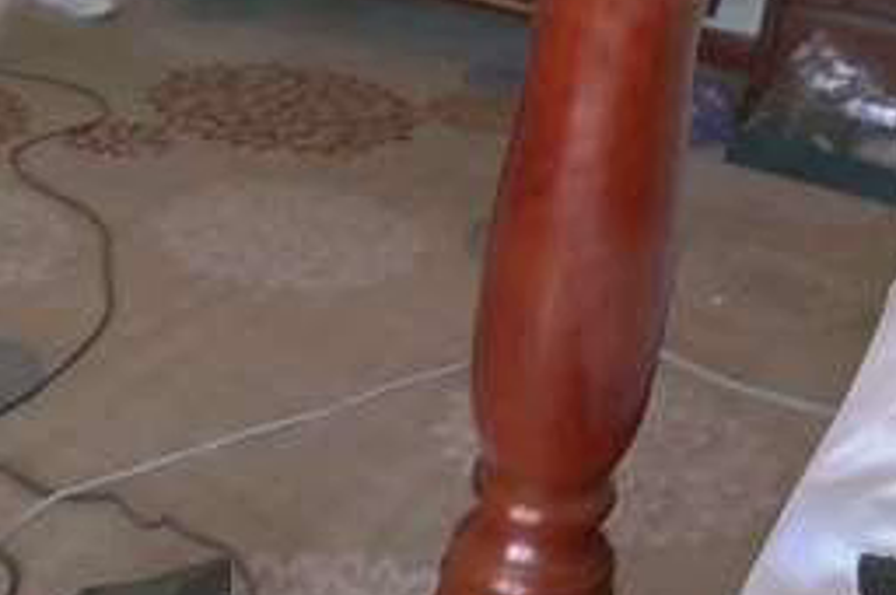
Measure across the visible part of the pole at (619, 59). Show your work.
Physical size: about 7.5 cm
Edges: (529, 46), (692, 70)
Size in pixels = sqrt((692 - 529)^2 + (70 - 46)^2) = 165 px
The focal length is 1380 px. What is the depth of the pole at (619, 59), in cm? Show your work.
Depth = focal length * physical size / size in pixels = 1380 * 7.5 / 165 = 62.7 cm
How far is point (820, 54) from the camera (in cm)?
313.2
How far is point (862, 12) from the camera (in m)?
3.099
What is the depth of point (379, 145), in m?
2.803
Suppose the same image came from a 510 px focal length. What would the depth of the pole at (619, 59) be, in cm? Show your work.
Depth = focal length * physical size / size in pixels = 510 * 7.5 / 165 = 23.2 cm
